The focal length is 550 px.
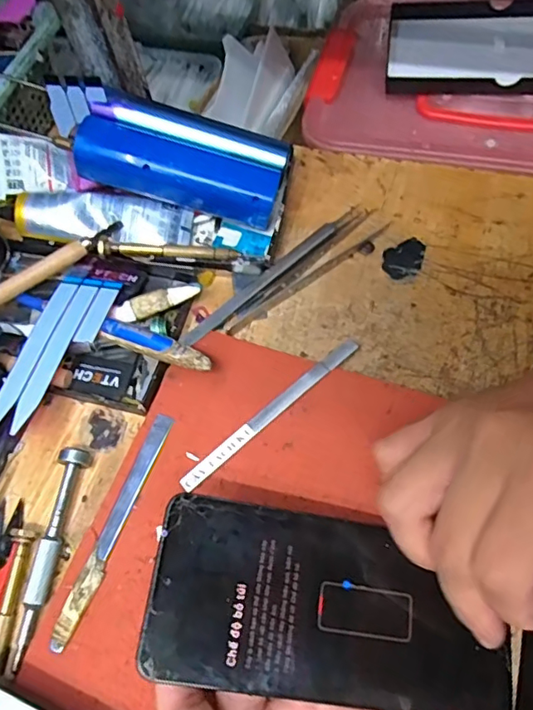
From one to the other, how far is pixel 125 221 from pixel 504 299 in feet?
0.817

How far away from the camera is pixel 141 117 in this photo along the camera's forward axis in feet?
1.194

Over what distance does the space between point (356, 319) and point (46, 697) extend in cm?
25.9

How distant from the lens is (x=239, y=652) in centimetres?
22.7

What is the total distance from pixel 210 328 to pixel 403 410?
0.127 meters

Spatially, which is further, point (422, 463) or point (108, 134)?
point (108, 134)

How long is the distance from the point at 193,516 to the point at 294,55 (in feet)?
1.699

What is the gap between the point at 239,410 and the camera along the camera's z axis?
1.052 feet

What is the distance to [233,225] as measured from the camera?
1.245ft

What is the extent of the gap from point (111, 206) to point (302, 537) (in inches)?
9.91

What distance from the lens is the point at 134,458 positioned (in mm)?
312

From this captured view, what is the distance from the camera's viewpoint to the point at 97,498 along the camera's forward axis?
30.9cm

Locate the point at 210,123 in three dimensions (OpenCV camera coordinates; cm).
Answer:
(-3.8, -15.7, 37.2)

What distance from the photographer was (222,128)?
37.3 cm

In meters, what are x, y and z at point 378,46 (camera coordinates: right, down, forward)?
(0.103, -0.286, 0.508)

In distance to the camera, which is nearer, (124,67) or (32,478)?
(32,478)

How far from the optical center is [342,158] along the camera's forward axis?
0.403m

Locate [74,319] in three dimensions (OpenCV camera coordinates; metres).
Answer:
(-0.118, -0.022, 0.336)

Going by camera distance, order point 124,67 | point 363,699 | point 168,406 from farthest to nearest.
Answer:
point 124,67
point 168,406
point 363,699

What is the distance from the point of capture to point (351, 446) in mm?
303

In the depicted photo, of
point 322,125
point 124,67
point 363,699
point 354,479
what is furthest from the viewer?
point 322,125

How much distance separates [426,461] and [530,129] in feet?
1.091

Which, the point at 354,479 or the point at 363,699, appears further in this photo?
the point at 354,479
